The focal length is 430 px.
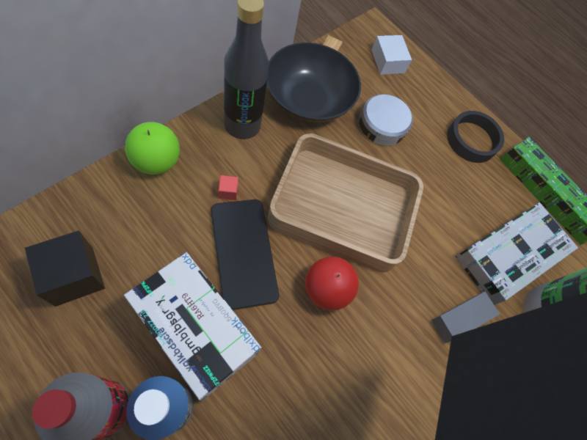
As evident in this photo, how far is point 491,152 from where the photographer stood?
0.72 meters

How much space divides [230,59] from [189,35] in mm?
377

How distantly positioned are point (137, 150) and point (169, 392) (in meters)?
0.32

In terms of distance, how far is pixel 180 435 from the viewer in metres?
0.51

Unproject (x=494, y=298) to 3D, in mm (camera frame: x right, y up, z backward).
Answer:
(291, -114, -622)

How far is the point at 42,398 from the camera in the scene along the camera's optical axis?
1.180 feet

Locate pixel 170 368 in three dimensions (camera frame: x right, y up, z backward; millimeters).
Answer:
(-153, -186, -538)

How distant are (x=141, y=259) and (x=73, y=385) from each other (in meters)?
0.22

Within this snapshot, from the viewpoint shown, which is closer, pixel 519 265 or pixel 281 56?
pixel 519 265

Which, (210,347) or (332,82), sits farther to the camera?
(332,82)

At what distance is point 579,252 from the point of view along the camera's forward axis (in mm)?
697

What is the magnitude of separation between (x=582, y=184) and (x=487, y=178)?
48.28 inches

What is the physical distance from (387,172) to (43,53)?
0.57 meters

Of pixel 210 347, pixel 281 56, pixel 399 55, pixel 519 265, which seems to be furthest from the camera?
pixel 399 55

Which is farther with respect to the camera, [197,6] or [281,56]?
[197,6]

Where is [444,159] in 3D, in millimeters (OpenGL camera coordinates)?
(256, 103, -732)

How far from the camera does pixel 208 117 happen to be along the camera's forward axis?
0.69 meters

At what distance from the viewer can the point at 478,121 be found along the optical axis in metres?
0.77

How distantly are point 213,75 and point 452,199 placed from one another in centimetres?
63.2

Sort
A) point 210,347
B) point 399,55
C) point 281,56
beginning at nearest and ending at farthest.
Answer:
point 210,347
point 281,56
point 399,55

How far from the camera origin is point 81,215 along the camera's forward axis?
1.967 ft

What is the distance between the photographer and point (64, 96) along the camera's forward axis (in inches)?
30.33

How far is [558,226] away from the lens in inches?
26.21
